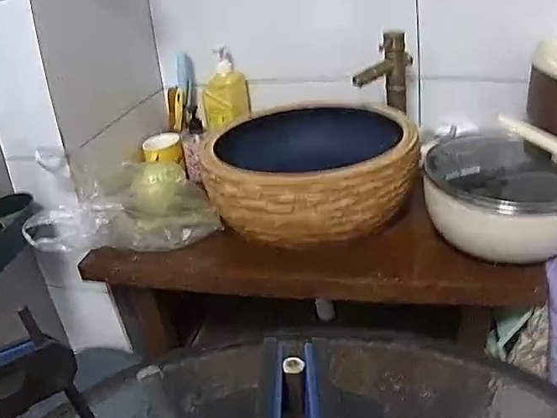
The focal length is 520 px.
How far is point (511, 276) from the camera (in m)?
0.74
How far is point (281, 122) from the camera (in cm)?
105.2
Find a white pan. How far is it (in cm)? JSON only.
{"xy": [511, 195], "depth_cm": 69.7}
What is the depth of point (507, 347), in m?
0.78
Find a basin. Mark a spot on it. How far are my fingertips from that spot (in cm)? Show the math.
Where the fingertips would meet: at (293, 361), depth ≈ 12.9 cm
Basin: at (259, 175), depth ≈ 77.2 cm
Ahead = object depth - fingertip depth = 77.2 - 12.9 = 64.3 cm
Right of the fingertips ≈ -4.5 cm
Down from the fingertips ≈ -10.2 cm
Straight-line distance = √(ahead² + right² + down²) = √(64.3² + (-4.5)² + (-10.2)²) = 65.3 cm
